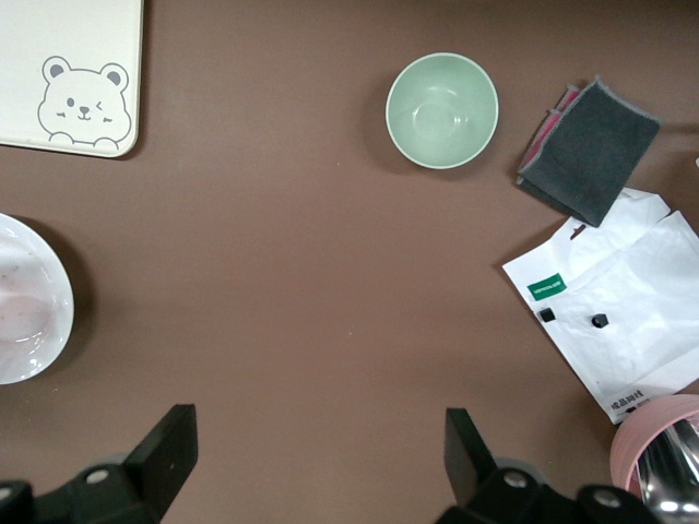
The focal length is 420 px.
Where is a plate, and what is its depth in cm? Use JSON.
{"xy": [37, 308], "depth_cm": 54.7}
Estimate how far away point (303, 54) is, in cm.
49.9
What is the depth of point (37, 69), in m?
0.508
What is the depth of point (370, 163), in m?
0.515
